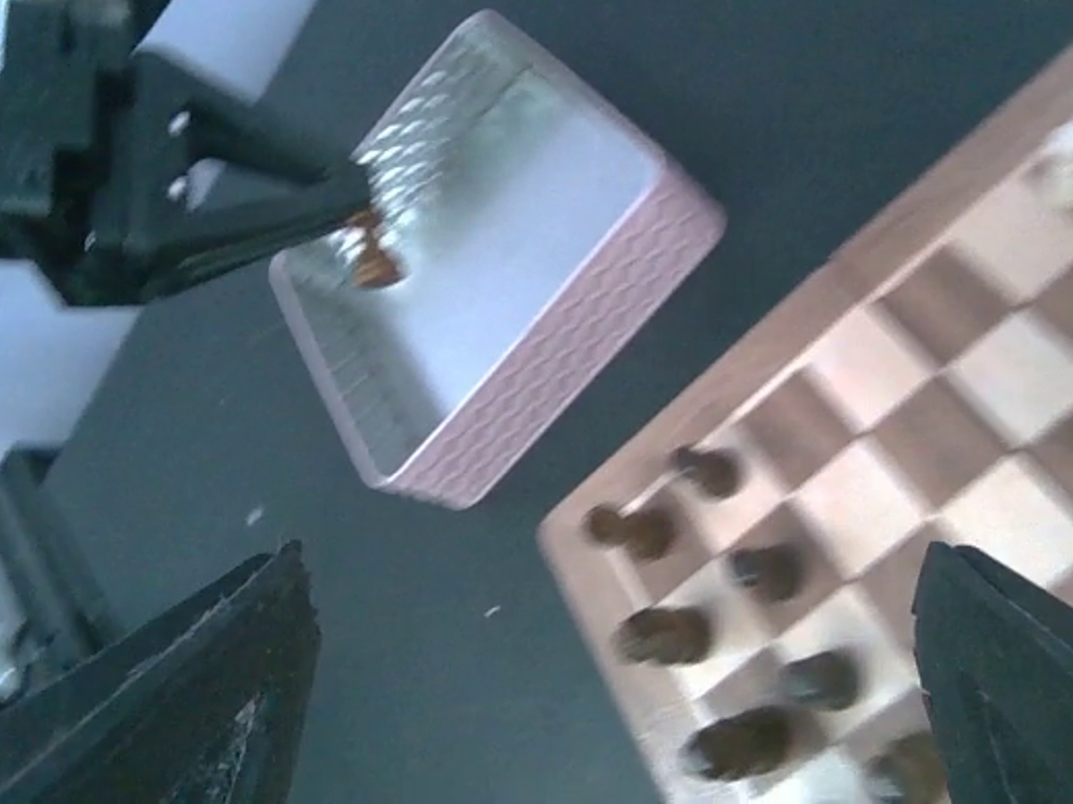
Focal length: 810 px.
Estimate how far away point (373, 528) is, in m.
0.38
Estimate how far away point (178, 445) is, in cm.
50.7
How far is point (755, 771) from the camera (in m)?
0.22
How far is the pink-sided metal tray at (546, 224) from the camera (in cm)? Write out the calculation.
True size: about 19.1 cm
Edges: (333, 416), (611, 108)
Size in pixels = sqrt((611 - 333)^2 + (416 - 108)^2) = 415 px
Distance = focal length * true size / size in pixels = 810 * 19.1 / 415 = 37.3 cm
